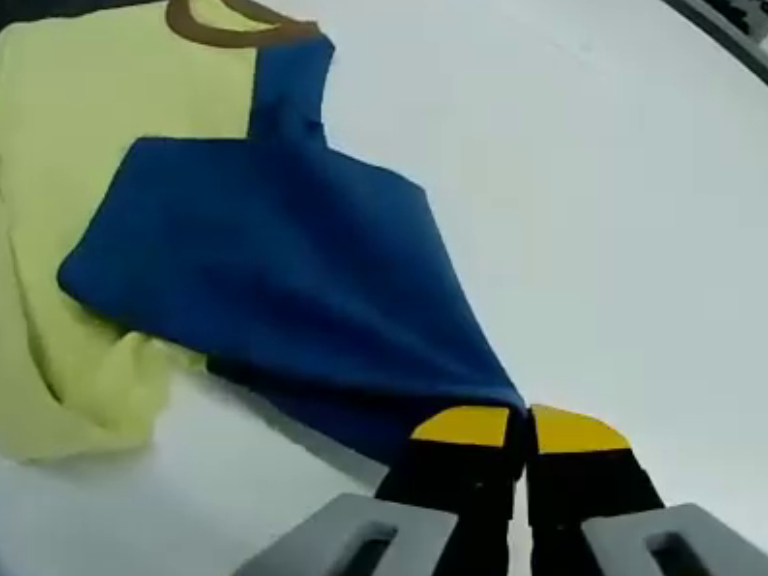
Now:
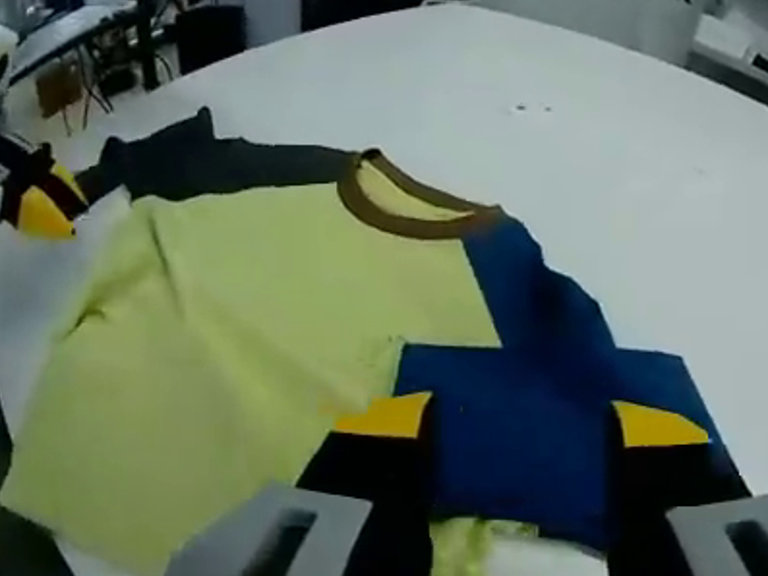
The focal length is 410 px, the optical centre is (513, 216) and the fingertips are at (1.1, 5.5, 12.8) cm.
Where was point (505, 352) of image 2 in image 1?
[240, 145]
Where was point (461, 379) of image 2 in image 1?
[175, 170]
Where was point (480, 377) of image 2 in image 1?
[204, 174]
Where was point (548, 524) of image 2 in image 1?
[220, 356]
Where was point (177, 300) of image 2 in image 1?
out of view
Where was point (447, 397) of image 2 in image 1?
[145, 186]
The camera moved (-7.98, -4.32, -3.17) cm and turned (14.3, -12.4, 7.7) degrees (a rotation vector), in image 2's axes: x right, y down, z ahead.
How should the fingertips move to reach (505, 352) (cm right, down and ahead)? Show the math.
In image 1: (240, 145)
Lens distortion: too large to triangulate
Estimated depth ≈ 20.3 cm
Right of the camera ≈ -0.4 cm
Down from the camera ≈ 7.0 cm
Offset = (right, down, depth) − fingertips = (-0.4, 7.0, 20.3) − (1.1, 5.5, 12.8) = (-1.5, 1.5, 7.5) cm
Between the fingers? no
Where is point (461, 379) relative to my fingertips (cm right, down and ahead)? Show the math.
In image 1: (175, 170)
Lens distortion: too large to triangulate
Estimated depth ≈ 18.8 cm
Right of the camera ≈ -2.5 cm
Down from the camera ≈ 8.0 cm
Offset = (right, down, depth) − fingertips = (-2.5, 8.0, 18.8) − (1.1, 5.5, 12.8) = (-3.6, 2.5, 6.0) cm
Between the fingers? no
